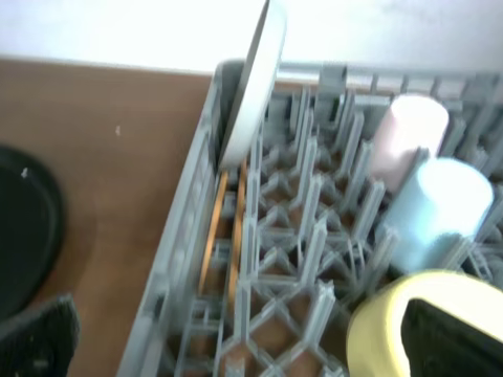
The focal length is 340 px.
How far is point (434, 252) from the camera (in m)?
0.275
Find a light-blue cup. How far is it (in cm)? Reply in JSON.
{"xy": [440, 205], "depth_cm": 25.3}
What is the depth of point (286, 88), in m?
0.473
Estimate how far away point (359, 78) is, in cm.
44.6
